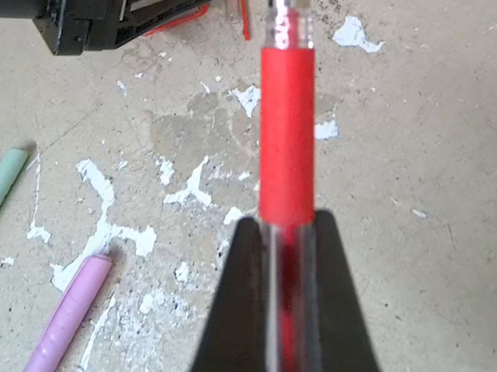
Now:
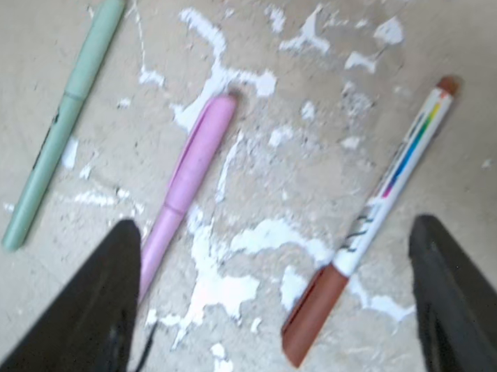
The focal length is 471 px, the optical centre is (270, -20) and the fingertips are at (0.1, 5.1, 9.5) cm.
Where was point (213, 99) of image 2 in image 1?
[89, 257]
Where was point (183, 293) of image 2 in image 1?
out of view
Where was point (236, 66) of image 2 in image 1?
[121, 221]
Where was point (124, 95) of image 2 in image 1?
[9, 253]
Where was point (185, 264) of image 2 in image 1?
out of view
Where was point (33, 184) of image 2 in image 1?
out of view
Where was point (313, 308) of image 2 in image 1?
out of view
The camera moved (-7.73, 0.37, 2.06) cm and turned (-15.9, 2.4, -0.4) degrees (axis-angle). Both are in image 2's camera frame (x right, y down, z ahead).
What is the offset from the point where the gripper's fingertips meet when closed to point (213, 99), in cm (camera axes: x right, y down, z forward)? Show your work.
Same point in image 1: (89, 257)
Lens distortion: small
With the camera's turn undone = (89, 257) rotated by (15.9, -2.4, 0.4) degrees = (86, 104)
Disparity in x = 86 − 213 = -127 px
Pixels from centre = 86 − 270 = -184 px
Depth = (focal length × move right − pixels from centre × move ahead) / disparity = (471 × (-7.73) − (-184) × 2.06) / (-127) = (-3640.83 − (-379.04)) / (-127) = -3261.79 / (-127) = 25.7 cm
Right of the camera ≈ -3.1 cm
Down from the camera ≈ 6.1 cm
Offset = (right, down, depth) − fingertips = (-3.1, 6.1, 25.7) − (0.1, 5.1, 9.5) = (-3.2, 1.0, 16.2) cm
Would closing now pinch that exact spot? no
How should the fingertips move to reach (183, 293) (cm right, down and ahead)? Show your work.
Same point in image 1: out of view, so can't triangulate
Depth by eye ≈ 23.5 cm
Right of the camera ≈ -4.3 cm
Down from the camera ≈ 14.6 cm
Offset = (right, down, depth) − fingertips = (-4.3, 14.6, 23.5) − (0.1, 5.1, 9.5) = (-4.4, 9.5, 14.0) cm
Would closing now pinch that exact spot? no
